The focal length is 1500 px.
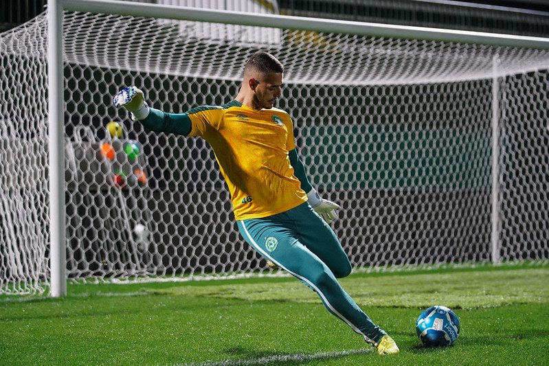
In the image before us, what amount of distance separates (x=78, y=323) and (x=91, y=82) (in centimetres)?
704

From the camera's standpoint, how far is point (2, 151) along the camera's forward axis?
13227 mm

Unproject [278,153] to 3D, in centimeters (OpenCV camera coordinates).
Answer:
(2, -15, 775)

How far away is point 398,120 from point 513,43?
19.3ft

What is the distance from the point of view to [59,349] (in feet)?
26.0

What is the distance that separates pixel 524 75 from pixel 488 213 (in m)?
1.85

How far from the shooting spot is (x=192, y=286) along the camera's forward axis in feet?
46.4

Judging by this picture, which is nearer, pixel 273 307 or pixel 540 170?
pixel 273 307

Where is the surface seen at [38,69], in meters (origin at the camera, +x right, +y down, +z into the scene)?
(-2.07, -0.99, 13.17)

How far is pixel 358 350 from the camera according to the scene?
7.73m

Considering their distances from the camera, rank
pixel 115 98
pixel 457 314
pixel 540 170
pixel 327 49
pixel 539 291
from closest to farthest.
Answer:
pixel 115 98 → pixel 457 314 → pixel 539 291 → pixel 327 49 → pixel 540 170

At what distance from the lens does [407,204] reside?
1877 centimetres

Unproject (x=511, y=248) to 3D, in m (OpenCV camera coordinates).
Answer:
(2.96, 0.82, 18.78)

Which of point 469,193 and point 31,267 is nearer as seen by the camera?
point 31,267

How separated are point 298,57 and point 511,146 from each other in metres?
4.66

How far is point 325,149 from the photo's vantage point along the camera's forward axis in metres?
18.9

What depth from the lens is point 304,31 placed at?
1458cm

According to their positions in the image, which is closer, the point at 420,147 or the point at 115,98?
the point at 115,98

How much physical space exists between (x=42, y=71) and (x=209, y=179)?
13.9 ft

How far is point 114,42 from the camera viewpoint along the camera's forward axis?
14109mm

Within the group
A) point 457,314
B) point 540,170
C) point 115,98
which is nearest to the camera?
point 115,98

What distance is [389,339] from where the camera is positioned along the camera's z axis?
7.41 m

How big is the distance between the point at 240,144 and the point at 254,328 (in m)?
2.00
